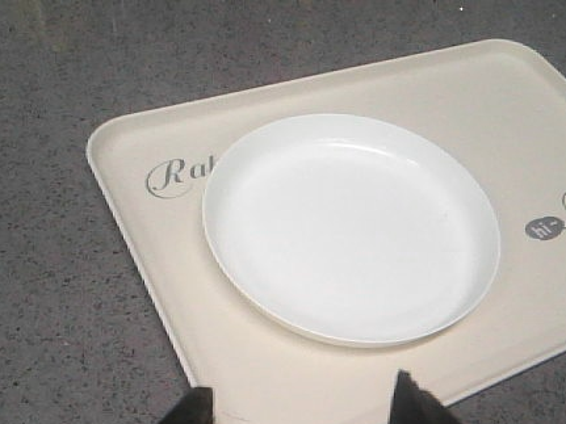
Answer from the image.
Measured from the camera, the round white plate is 16.0 in away.
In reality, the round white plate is 7.1 in wide.
